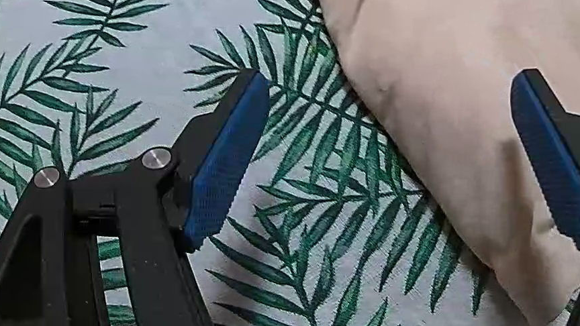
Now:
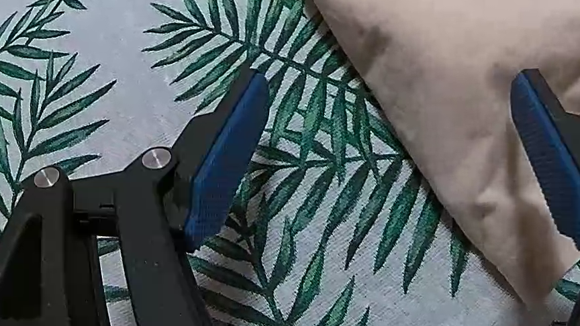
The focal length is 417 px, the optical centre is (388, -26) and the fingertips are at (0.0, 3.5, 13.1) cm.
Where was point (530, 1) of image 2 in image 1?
[540, 48]
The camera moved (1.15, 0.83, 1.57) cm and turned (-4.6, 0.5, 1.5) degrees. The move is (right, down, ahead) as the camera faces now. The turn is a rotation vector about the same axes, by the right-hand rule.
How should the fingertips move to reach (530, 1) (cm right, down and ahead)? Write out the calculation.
In image 1: (540, 48)
Lens distortion: too large to triangulate
Depth by eye: about 14.3 cm
Right of the camera: about 5.1 cm
Down from the camera: about 1.0 cm
Offset = (right, down, depth) - fingertips = (5.1, 1.0, 14.3) - (0.0, 3.5, 13.1) = (5.1, -2.5, 1.2) cm
Would the fingertips close on that exact spot? no
